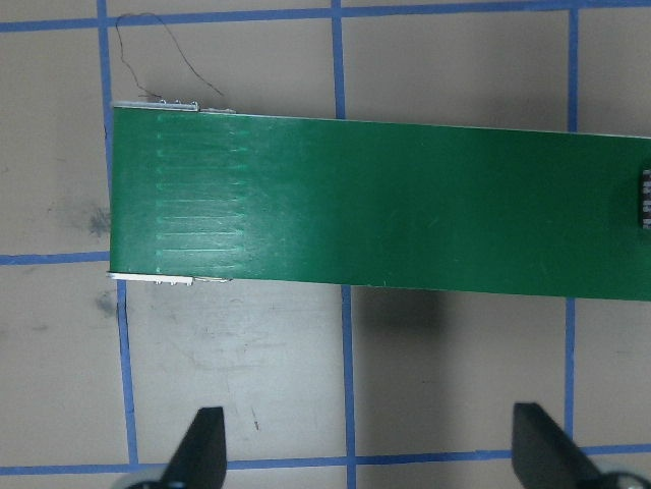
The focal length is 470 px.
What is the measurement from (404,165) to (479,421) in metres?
0.300

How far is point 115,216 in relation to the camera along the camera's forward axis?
43.3 cm

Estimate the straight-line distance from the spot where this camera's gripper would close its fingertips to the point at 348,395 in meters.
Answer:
0.375

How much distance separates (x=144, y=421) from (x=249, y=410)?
11.7 cm

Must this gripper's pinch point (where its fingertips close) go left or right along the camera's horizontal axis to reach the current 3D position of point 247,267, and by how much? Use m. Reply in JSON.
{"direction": "left", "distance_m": 0.088}

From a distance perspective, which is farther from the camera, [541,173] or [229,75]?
[229,75]

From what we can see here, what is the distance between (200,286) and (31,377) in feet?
0.708

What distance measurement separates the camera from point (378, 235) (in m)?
0.433

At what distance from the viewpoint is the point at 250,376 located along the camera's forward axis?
1.699 feet

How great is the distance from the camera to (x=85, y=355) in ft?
1.694

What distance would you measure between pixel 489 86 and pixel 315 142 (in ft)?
0.675

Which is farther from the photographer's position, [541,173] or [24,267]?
[24,267]

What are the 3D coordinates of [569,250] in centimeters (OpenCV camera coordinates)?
(22.1, 0.6, 43.5)

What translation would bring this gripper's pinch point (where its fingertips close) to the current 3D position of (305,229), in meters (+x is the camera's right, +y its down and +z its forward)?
(-0.034, -0.071, 0.272)

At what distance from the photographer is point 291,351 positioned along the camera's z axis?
51.6 cm

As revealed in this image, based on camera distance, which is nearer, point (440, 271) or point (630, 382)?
point (440, 271)

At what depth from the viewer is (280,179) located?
0.430 m

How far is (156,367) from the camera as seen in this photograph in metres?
0.517

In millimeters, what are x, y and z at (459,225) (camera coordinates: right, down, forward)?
(119, -17, 433)

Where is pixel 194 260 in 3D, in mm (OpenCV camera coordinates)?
(-125, 15, 434)

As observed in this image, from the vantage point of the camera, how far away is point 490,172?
430 mm

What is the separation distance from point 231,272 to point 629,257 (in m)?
0.369

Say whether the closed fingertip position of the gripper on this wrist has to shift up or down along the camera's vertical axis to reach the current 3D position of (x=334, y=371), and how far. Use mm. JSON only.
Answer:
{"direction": "down", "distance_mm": 82}

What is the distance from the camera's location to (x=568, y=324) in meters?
0.513

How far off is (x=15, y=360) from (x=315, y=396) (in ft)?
1.094
